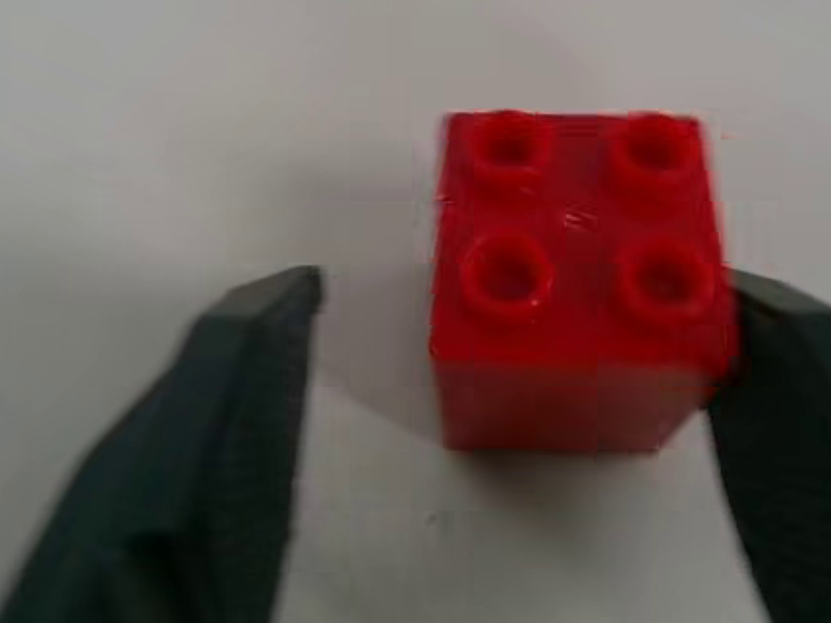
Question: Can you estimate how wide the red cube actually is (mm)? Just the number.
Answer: 32

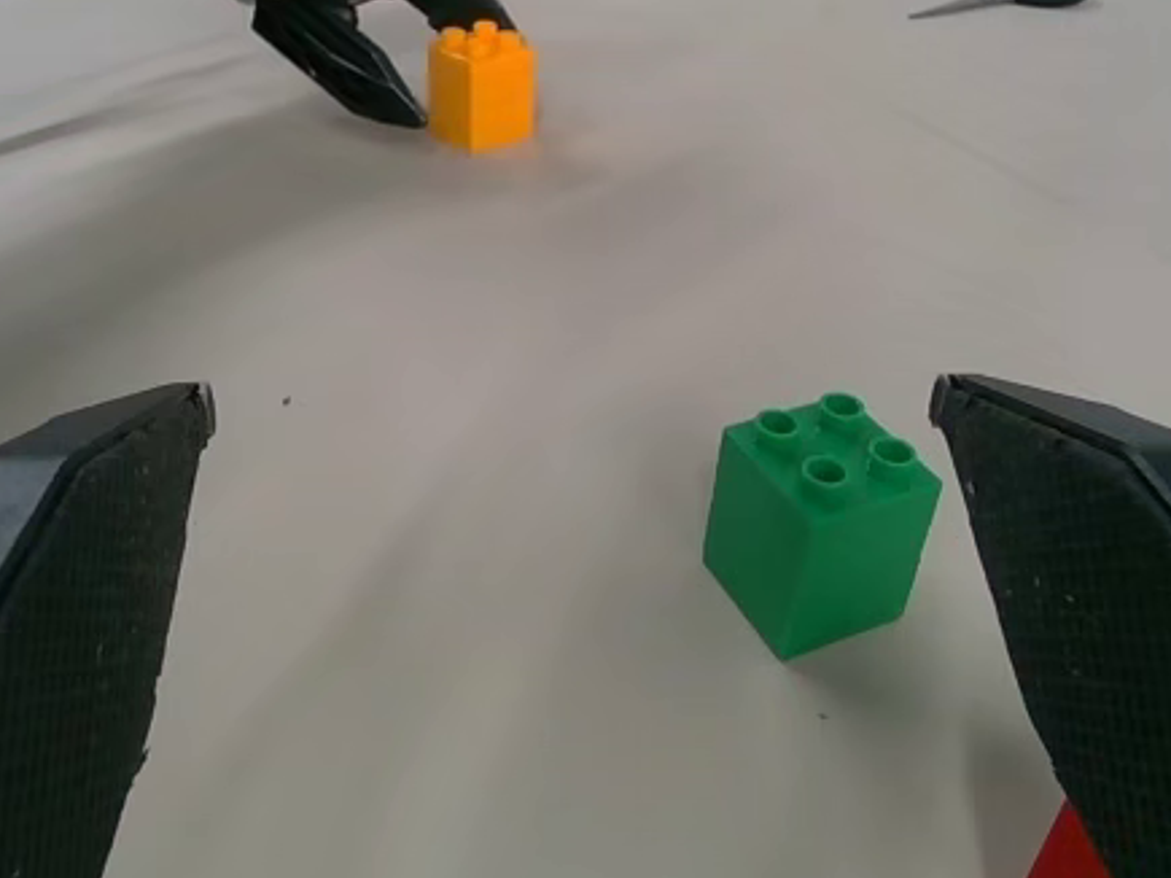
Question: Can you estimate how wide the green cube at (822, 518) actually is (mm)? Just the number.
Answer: 49

